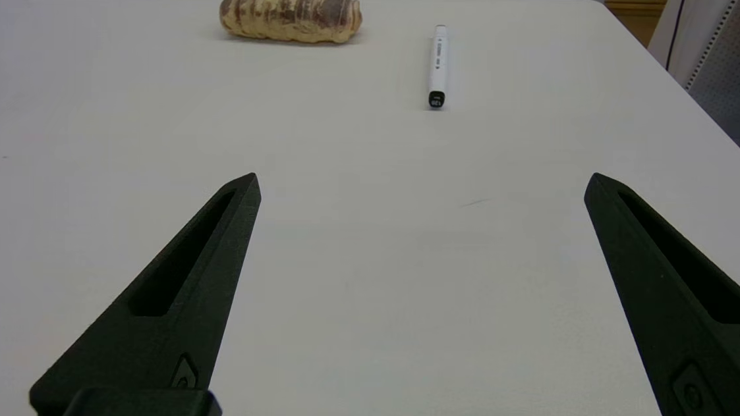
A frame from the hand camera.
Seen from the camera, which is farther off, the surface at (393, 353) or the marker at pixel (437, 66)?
marker at pixel (437, 66)
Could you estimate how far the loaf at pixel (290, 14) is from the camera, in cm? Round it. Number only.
45
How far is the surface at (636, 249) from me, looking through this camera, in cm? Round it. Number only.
10
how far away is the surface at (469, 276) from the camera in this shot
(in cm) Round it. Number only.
24
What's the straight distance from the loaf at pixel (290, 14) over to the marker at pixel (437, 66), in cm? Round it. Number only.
17
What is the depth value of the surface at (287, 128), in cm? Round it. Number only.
35
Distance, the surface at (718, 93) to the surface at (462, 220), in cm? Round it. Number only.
155
